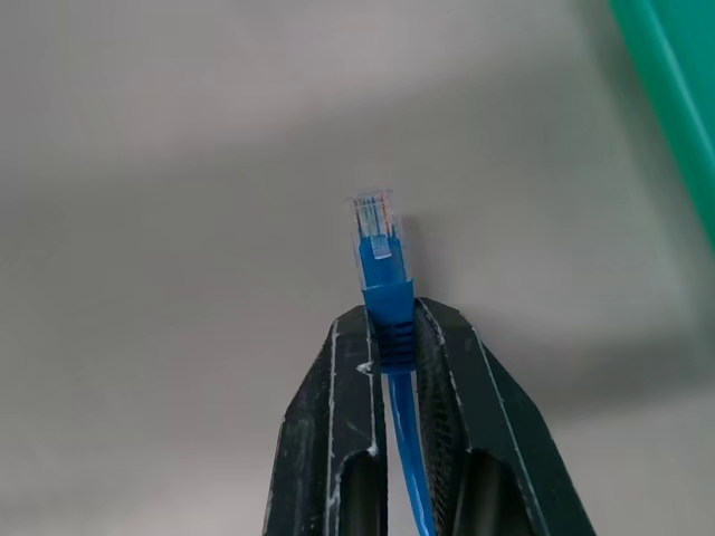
| pixel (535, 446) camera distance | 60 mm |
| closer one (pixel (429, 323), pixel (465, 77)) | Pixel (429, 323) |
| 3D dist pixel (429, 323) to pixel (346, 332) | 16 mm |
| camera range to pixel (617, 192) | 101 mm |
| pixel (346, 332) z distance from camera | 80 mm |
